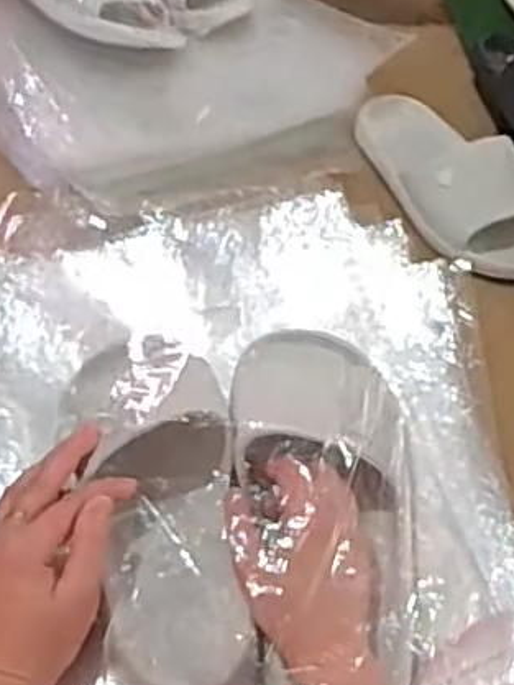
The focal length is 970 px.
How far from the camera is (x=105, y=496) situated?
21.95 inches

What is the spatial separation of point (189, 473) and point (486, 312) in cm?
29.1

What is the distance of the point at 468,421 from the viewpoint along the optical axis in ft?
2.218

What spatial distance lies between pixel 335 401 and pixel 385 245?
0.183 metres

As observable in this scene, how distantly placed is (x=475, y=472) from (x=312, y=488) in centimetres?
14.1

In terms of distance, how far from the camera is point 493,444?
67.5cm

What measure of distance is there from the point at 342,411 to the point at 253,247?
0.192 m

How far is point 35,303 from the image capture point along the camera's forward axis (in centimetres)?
72.1

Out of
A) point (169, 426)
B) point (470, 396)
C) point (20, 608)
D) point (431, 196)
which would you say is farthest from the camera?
point (431, 196)

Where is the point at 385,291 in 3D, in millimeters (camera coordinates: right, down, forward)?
(97, -37, 731)

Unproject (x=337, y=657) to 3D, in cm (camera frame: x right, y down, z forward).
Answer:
(4.3, 16.8, 50.2)

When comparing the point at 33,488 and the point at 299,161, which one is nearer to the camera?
the point at 33,488

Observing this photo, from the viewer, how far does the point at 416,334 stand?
2.353ft

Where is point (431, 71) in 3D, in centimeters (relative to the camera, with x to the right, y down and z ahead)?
(18.8, -29.0, 106.4)

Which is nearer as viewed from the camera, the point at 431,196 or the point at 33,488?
the point at 33,488

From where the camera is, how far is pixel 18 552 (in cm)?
53.1

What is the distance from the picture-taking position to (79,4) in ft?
3.141

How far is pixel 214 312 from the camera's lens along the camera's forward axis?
0.732 m

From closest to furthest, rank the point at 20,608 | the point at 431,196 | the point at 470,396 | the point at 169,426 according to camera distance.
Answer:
the point at 20,608, the point at 169,426, the point at 470,396, the point at 431,196

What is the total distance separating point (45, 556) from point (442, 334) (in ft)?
1.114

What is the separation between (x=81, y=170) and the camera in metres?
0.852

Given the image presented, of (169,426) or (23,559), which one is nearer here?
(23,559)

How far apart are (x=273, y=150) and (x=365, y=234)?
17.7cm
